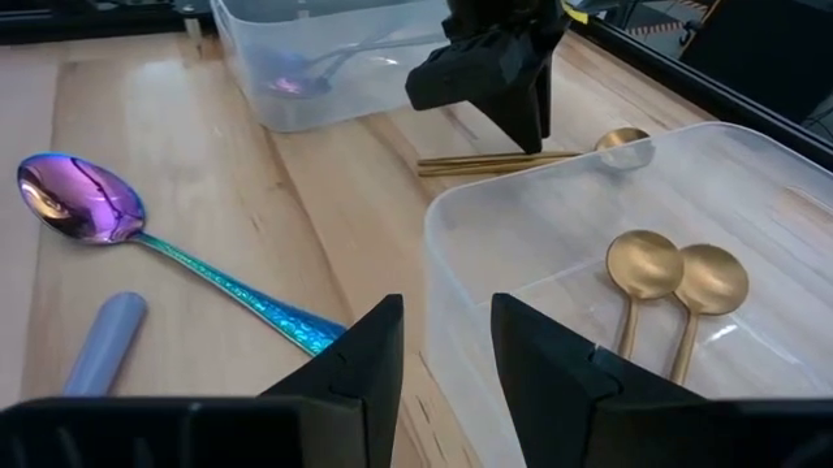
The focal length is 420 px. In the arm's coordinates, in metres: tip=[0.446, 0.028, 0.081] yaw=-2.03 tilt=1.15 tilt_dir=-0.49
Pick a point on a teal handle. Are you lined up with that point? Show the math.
Teal handle: pixel (307, 330)
Spot straight below the gripper: (423, 438)
Error right in the image ~ -0.055 m
Error up in the image ~ 0.046 m
Image right, in the arm's axes = (cos(yaw), sin(yaw)) = (cos(-2.03), sin(-2.03)) = (-0.443, -0.896)
Image up, in the arm's axes = (-sin(yaw), cos(yaw)) = (0.896, -0.443)
Move = error right * image right + error up * image up = -0.055 * (-0.443, -0.896) + 0.046 * (0.896, -0.443) = (0.066, 0.029) m
New position = tip + move = (0.446, 0.028) + (0.066, 0.029) = (0.512, 0.057) m
Distance to move = sqrt(0.066**2 + 0.029**2) = 0.072 m
Lined up (within 0.02 m)? 0.072 >= 0.02, so no
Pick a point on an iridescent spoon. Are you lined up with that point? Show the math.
Iridescent spoon: pixel (82, 200)
Spot straight below the gripper: (423, 438)
Error right in the image ~ -0.179 m
Error up in the image ~ 0.102 m
Image right, in the arm's axes = (cos(yaw), sin(yaw)) = (cos(-2.03), sin(-2.03)) = (-0.443, -0.896)
Image up, in the arm's axes = (-sin(yaw), cos(yaw)) = (0.896, -0.443)
Move = error right * image right + error up * image up = -0.179 * (-0.443, -0.896) + 0.102 * (0.896, -0.443) = (0.171, 0.115) m
New position = tip + move = (0.446, 0.028) + (0.171, 0.115) = (0.617, 0.143) m
Distance to move = sqrt(0.171**2 + 0.115**2) = 0.206 m
Lined up (within 0.02 m)? 0.206 >= 0.02, so no
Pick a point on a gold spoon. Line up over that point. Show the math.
Gold spoon: pixel (643, 255)
Spot straight below the gripper: (423, 438)
Error right in the image ~ 0.118 m
Error up in the image ~ 0.089 m
Image right, in the arm's axes = (cos(yaw), sin(yaw)) = (cos(-2.03), sin(-2.03)) = (-0.443, -0.896)
Image up, in the arm's axes = (-sin(yaw), cos(yaw)) = (0.896, -0.443)
Move = error right * image right + error up * image up = 0.118 * (-0.443, -0.896) + 0.089 * (0.896, -0.443) = (0.027, -0.145) m
New position = tip + move = (0.446, 0.028) + (0.027, -0.145) = (0.473, -0.117) m
Distance to move = sqrt(0.027**2 + (-0.145)**2) = 0.147 m
Lined up before the move (within 0.02 m)? 0.147 >= 0.02, so no
